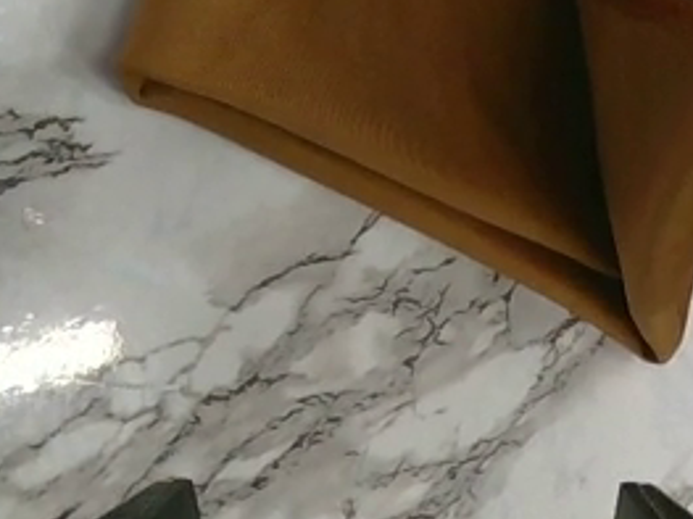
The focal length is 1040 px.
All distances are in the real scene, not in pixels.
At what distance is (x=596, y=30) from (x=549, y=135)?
0.06 meters

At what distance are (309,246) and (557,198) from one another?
3.13 inches

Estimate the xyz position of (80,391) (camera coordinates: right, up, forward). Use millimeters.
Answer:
(-54, -28, 217)

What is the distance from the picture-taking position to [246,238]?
23.8 cm

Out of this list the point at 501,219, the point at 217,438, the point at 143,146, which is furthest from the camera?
the point at 501,219

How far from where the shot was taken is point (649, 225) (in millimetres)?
258

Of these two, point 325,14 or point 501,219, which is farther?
point 501,219

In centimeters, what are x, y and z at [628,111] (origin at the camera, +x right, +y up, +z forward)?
(6.4, 3.3, 23.3)

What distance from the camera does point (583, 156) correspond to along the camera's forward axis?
11.80 inches

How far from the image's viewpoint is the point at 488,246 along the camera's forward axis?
0.28 metres

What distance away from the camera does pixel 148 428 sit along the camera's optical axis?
0.752ft

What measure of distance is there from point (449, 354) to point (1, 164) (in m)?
0.14

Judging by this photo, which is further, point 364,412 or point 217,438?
point 364,412

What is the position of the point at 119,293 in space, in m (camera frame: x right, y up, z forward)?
(-0.046, -0.008, 0.219)

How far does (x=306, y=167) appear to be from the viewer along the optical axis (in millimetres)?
240

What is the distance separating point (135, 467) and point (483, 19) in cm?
13.8

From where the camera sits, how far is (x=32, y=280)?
0.21 meters

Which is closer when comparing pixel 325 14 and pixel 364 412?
pixel 325 14

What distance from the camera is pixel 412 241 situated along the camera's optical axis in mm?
274

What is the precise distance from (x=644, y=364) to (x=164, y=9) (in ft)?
0.77

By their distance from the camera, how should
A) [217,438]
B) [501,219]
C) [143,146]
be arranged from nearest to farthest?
1. [143,146]
2. [217,438]
3. [501,219]

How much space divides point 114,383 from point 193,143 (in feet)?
0.17

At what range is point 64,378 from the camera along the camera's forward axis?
214 mm
